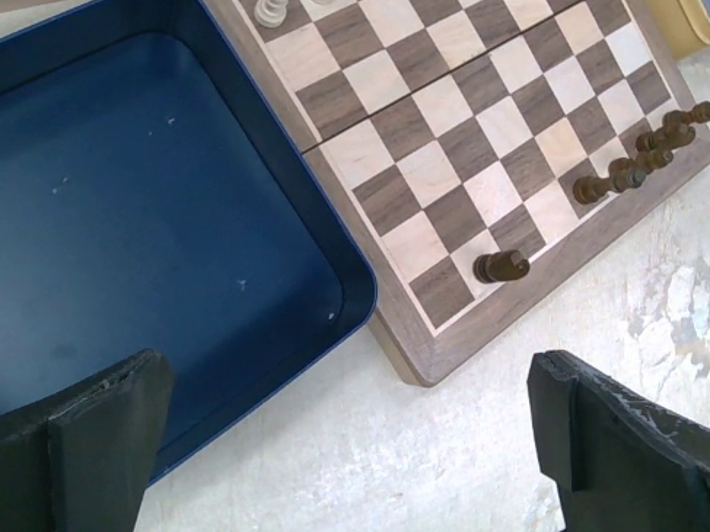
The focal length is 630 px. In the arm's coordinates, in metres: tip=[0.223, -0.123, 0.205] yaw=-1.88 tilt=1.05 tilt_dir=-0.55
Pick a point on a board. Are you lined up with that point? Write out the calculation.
Board: pixel (446, 156)
Going straight down, the gripper lands at: (229, 363)
Gap right in the image ≈ 0.112 m
Gap up in the image ≈ 0.118 m
Image right, in the arm's axes = (cos(yaw), sin(yaw)) = (cos(-1.88), sin(-1.88)) = (-0.304, -0.953)
Image up, in the arm's axes = (-sin(yaw), cos(yaw)) = (0.953, -0.304)
Move = gap right × image right + gap up × image up = 0.112 × (-0.304, -0.953) + 0.118 × (0.953, -0.304) = (0.078, -0.143) m
New position = tip + move = (0.223, -0.123) + (0.078, -0.143) = (0.301, -0.266) m
Distance to move = √(0.078² + (-0.143)²) = 0.163 m
Lined up (within 0.02 m)? 0.163 ≥ 0.02, so no
